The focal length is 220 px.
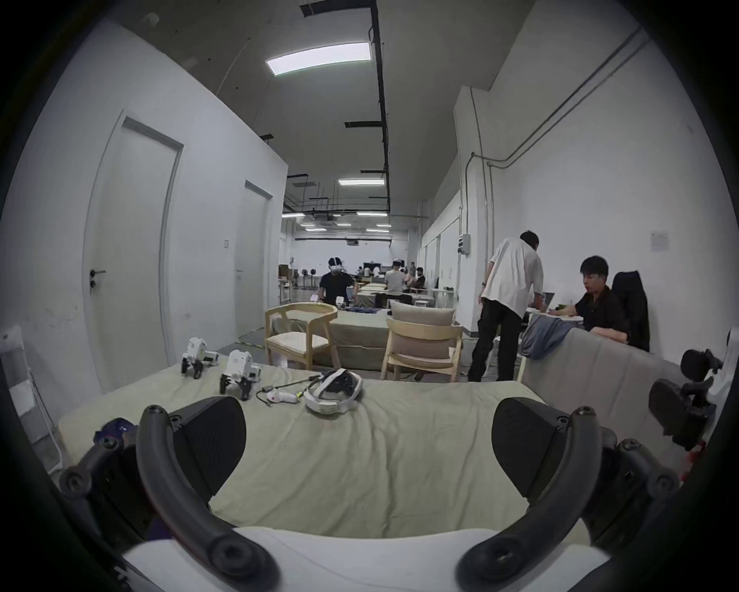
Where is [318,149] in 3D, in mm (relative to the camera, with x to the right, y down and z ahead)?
(-1756, -5045, 6302)

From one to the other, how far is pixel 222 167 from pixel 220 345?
2228mm

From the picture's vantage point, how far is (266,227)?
10.914 feet

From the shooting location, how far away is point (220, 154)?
1.861m

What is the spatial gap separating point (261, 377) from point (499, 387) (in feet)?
4.043

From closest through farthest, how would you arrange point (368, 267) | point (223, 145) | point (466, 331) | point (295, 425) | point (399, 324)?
point (295, 425) → point (399, 324) → point (223, 145) → point (466, 331) → point (368, 267)

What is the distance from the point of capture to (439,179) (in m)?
7.891

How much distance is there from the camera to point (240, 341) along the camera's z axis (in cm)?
272.2

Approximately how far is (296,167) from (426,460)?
9.455 metres

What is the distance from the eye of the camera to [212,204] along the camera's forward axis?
1.975 meters

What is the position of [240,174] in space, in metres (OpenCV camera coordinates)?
(-1.757, -1.663, 2.339)

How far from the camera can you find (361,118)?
15.442 ft

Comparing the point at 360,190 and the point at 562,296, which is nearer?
the point at 562,296

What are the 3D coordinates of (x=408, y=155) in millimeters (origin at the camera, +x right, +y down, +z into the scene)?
(1334, -4837, 6455)

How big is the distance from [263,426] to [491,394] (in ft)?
3.281

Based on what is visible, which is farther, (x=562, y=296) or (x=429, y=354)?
(x=562, y=296)

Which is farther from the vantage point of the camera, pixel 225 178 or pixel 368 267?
pixel 368 267

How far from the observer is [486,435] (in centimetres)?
60.4

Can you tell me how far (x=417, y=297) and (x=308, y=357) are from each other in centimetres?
449.8

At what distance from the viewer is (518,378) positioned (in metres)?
1.021

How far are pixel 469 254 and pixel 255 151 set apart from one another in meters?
4.044

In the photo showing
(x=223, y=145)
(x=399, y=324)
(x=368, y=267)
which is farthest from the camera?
(x=368, y=267)

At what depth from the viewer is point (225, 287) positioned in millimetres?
2423
